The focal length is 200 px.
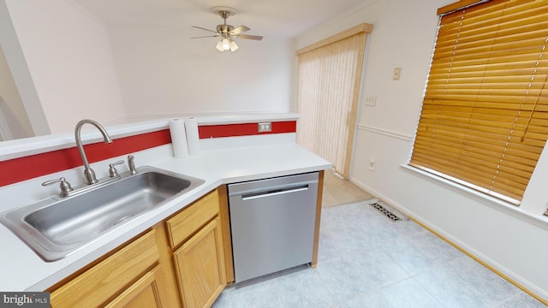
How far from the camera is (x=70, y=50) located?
2285mm

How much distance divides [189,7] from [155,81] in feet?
5.42

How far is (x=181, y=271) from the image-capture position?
3.13 ft

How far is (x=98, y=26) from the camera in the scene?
119 inches

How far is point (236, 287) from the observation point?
4.65 feet

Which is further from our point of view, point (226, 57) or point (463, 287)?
point (226, 57)

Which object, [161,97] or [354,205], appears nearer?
[354,205]

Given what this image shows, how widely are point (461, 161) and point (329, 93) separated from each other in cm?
204

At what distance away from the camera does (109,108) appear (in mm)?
3139

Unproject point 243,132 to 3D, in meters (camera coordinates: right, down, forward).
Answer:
(-0.25, -0.18, 1.62)

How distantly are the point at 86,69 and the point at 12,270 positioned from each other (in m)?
3.06

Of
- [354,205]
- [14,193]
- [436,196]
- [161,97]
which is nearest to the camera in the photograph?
[14,193]

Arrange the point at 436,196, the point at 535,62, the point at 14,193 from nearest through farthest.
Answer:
1. the point at 14,193
2. the point at 535,62
3. the point at 436,196

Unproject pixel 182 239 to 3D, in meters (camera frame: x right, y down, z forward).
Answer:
(-0.43, 0.40, 0.93)

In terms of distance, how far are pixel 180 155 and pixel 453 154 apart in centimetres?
225

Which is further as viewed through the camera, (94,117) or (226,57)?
(226,57)

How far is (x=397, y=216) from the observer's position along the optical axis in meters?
2.16

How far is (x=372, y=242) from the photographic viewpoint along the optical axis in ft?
5.95

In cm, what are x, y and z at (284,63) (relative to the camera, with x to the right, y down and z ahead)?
(23, -195, 432)

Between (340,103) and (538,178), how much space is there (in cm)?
211

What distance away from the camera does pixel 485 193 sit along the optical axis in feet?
5.09

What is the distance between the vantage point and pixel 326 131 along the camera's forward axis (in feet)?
11.4

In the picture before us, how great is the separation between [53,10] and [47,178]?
2319 mm
